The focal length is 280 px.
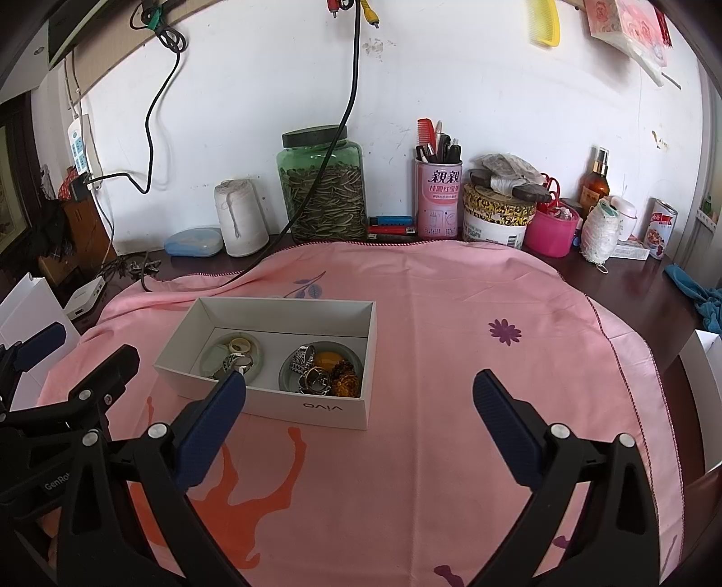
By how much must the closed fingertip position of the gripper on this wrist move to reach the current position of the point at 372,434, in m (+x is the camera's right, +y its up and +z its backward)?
(0.009, -0.064, -0.055)

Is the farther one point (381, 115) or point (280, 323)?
point (381, 115)

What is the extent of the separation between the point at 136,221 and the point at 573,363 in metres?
0.774

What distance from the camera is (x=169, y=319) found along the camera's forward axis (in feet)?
0.971

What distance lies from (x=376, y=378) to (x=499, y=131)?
376 millimetres

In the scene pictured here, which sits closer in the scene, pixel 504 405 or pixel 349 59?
pixel 504 405

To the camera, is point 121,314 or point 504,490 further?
point 121,314

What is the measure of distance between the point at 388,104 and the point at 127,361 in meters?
0.400

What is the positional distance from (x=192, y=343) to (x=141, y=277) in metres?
0.254

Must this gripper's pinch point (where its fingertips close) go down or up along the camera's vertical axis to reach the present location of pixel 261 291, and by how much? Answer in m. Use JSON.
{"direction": "up", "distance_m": 0.043}

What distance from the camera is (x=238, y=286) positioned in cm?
33.1

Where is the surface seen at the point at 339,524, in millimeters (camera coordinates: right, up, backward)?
(-12, -146, -132)

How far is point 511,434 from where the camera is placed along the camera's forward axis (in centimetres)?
7.2

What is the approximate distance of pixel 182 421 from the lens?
0.068 metres

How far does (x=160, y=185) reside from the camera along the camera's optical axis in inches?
15.75

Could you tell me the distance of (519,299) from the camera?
0.274 metres

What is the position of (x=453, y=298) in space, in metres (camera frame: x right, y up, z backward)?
(0.102, -0.003, -0.287)

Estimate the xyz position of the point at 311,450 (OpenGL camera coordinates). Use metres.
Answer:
(-0.034, -0.112, -0.177)

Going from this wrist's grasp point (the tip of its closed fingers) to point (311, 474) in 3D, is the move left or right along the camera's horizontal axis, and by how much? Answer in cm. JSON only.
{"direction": "left", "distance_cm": 3.4}

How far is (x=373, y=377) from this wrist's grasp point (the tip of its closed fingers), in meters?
0.100

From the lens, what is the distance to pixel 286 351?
0.250 metres

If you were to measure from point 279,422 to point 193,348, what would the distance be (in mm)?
125

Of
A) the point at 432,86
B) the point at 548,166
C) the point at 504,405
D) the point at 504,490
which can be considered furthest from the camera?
the point at 548,166

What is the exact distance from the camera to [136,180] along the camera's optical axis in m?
0.387

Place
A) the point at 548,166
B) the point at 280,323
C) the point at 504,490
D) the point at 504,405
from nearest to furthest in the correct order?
the point at 504,405 < the point at 504,490 < the point at 280,323 < the point at 548,166

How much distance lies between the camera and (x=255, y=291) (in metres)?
0.325

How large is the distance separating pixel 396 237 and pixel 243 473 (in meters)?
0.350
